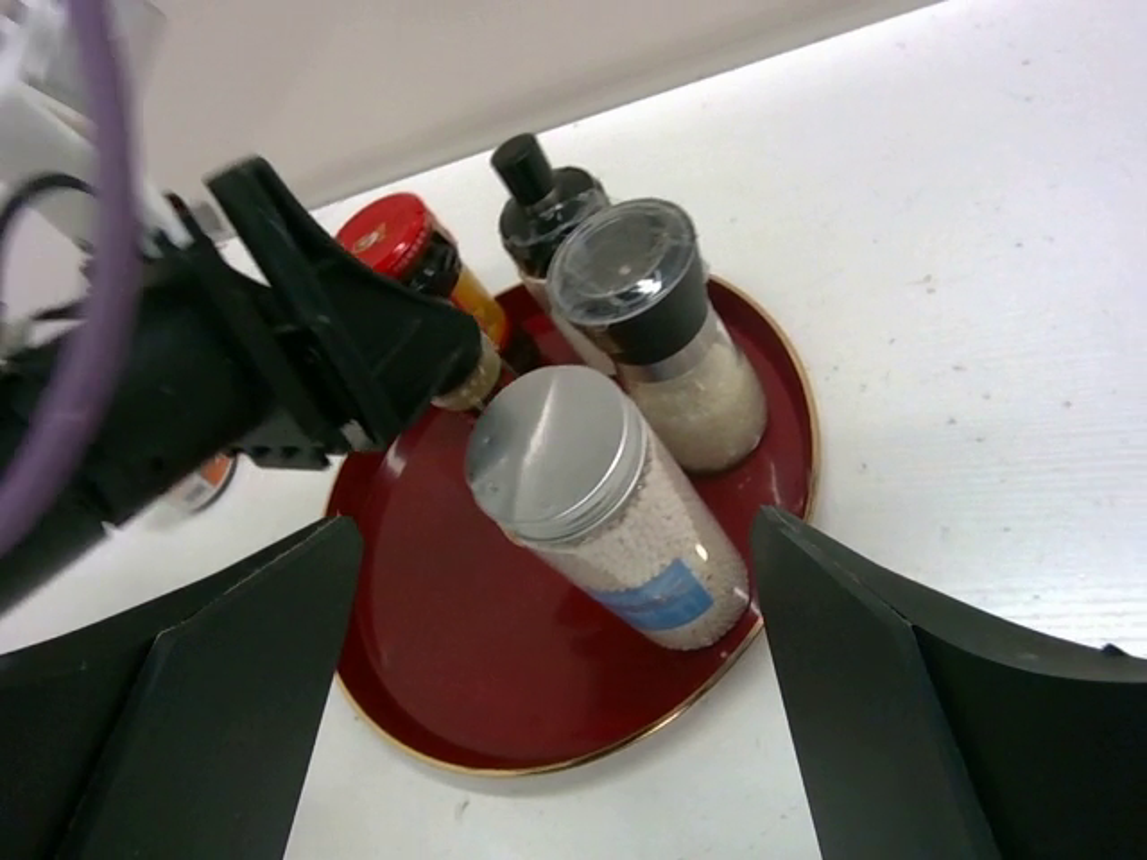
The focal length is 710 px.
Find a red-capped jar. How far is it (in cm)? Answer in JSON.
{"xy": [396, 233], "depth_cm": 35.2}
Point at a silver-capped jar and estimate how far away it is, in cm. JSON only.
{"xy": [567, 466], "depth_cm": 21.2}
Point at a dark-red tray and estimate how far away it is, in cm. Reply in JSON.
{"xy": [479, 662], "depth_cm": 36.5}
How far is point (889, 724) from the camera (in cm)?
8.3
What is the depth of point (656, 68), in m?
0.586
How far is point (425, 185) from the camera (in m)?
0.649
